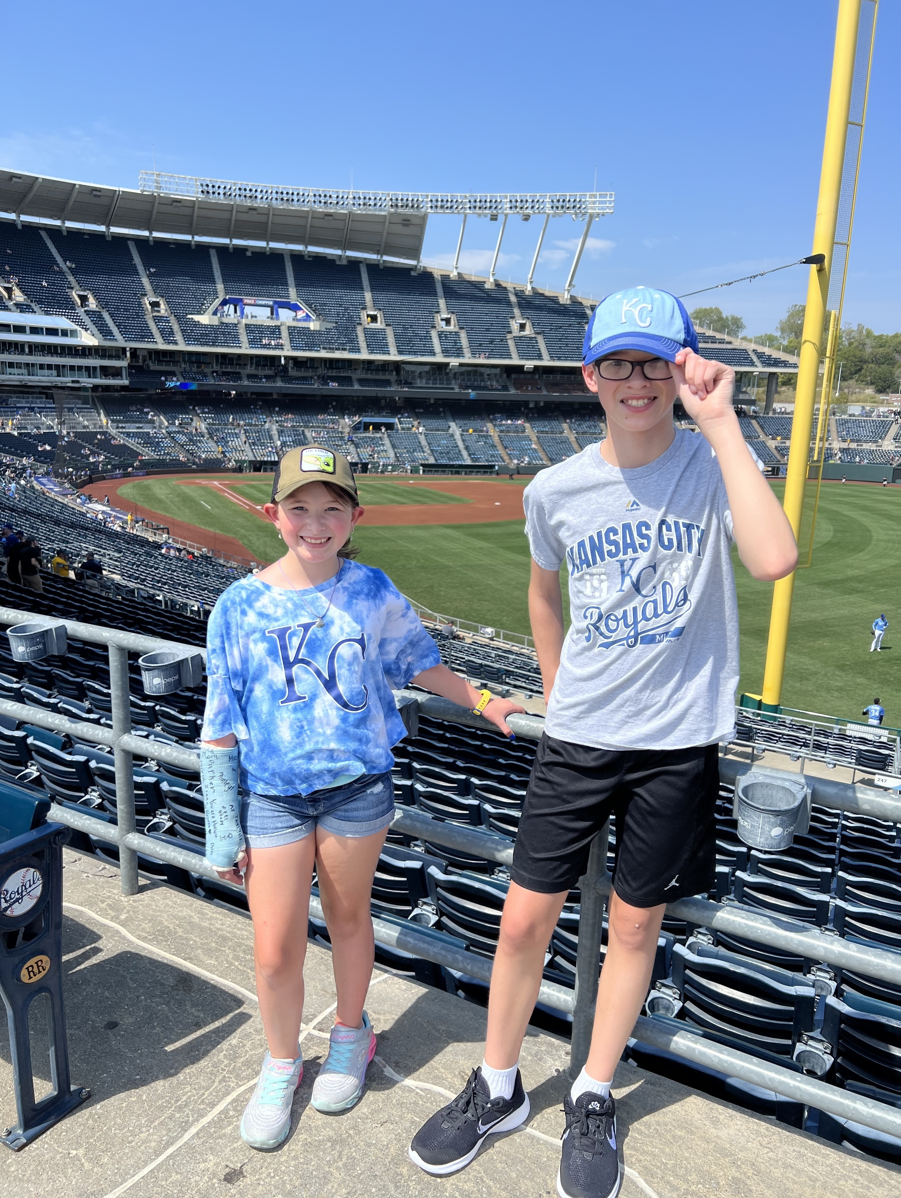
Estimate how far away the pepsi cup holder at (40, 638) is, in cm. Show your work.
Edges: (10, 645), (67, 634)
Actual size ≈ 25.4 cm
Size in the image = sqrt((67 - 10)^2 + (645 - 634)^2) = 58 px
Focal length ≈ 810 px
Distance = focal length * actual size / size in the image = 810 * 25.4 / 58 = 354.7 cm
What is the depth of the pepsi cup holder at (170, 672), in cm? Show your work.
Edges: (139, 666), (202, 666)
Actual size ≈ 24.8 cm
Size in the image = 202 - 139 = 63 px
Distance = focal length * actual size / size in the image = 810 * 24.8 / 63 = 318.9 cm
